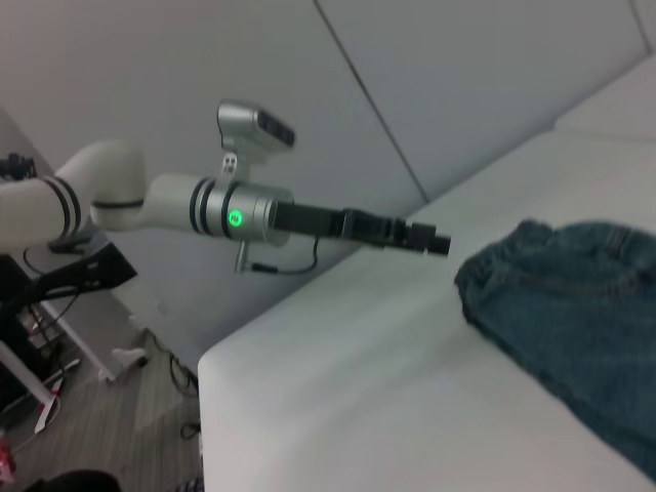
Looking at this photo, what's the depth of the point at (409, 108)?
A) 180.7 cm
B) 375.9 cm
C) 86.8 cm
C)
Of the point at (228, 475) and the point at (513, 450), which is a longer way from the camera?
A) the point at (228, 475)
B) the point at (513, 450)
A)
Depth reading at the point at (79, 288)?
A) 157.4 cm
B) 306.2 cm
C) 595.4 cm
A)
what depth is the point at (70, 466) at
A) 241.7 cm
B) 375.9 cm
A)
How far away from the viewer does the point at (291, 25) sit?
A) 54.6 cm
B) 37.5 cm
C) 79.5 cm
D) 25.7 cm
C)
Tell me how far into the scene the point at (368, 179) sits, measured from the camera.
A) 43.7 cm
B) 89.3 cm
B)
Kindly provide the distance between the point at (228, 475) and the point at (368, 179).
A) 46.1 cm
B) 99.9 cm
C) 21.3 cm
A)
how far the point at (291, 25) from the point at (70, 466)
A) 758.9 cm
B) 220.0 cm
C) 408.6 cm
B)
